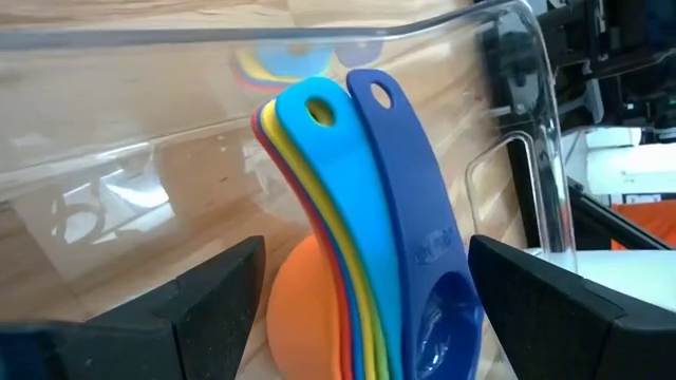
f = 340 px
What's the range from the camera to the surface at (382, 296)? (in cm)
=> approximately 9.5 cm
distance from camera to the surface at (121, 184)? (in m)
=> approximately 0.120 m
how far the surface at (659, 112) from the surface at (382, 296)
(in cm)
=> approximately 148.1 cm
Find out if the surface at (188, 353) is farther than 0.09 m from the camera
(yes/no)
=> no
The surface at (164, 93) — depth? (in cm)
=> approximately 13.1 cm
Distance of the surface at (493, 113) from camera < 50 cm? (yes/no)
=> yes
